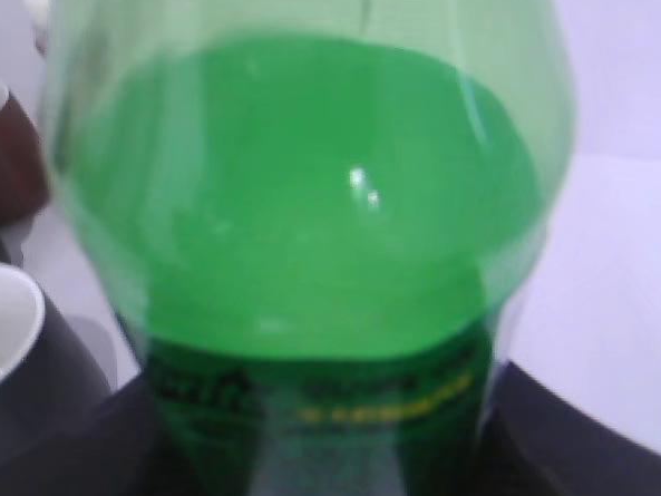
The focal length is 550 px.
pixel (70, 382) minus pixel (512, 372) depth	15.5 centimetres.
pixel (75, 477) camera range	6.2 centimetres.
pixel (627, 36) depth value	36.0 centimetres.
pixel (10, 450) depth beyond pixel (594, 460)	15.5 centimetres.
